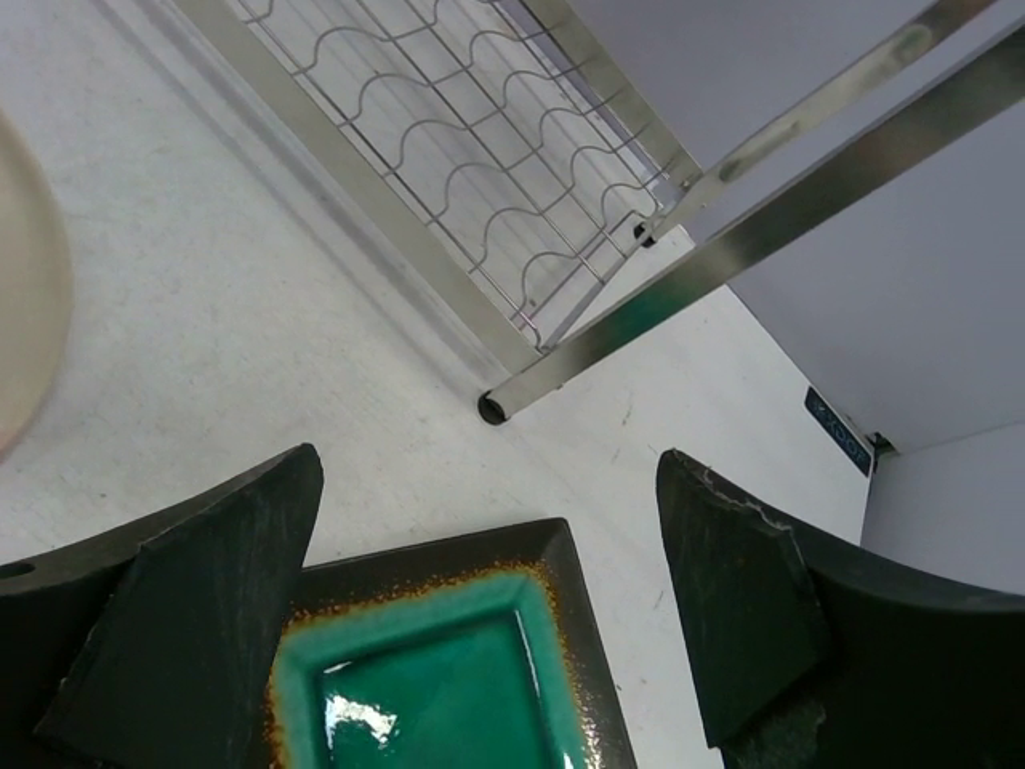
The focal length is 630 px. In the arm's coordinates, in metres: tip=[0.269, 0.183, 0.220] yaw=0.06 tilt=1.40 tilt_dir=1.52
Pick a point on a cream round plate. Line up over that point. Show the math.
Cream round plate: pixel (34, 241)
Going straight down, the gripper lands at: (278, 593)
Offset right in the image ≈ -0.144 m
Offset up in the image ≈ 0.149 m
Image right, in the arm's axes = (cos(yaw), sin(yaw)) = (cos(0.06), sin(0.06)) = (0.998, 0.060)
Image up, in the arm's axes = (-sin(yaw), cos(yaw)) = (-0.060, 0.998)
Move = offset right × image right + offset up × image up = -0.144 × (0.998, 0.060) + 0.149 × (-0.060, 0.998) = (-0.153, 0.140) m
Goal = tip + move = (0.269, 0.183) + (-0.153, 0.140) = (0.116, 0.323) m
Length of the move = √((-0.153)² + 0.140²) = 0.207 m
Already lined up (within 0.02 m)? 0.207 ≥ 0.02, so no
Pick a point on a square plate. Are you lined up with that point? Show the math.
Square plate: pixel (450, 652)
Going straight down, the gripper lands at: (278, 593)
Offset right in the image ≈ 0.090 m
Offset up in the image ≈ -0.022 m
Image right, in the arm's axes = (cos(yaw), sin(yaw)) = (cos(0.06), sin(0.06)) = (0.998, 0.060)
Image up, in the arm's axes = (-sin(yaw), cos(yaw)) = (-0.060, 0.998)
Move = offset right × image right + offset up × image up = 0.090 × (0.998, 0.060) + (-0.022) × (-0.060, 0.998) = (0.091, -0.017) m
Goal = tip + move = (0.269, 0.183) + (0.091, -0.017) = (0.360, 0.166) m
Length of the move = √(0.091² + (-0.017)²) = 0.093 m
Lined up (within 0.02 m)? 0.093 ≥ 0.02, so no
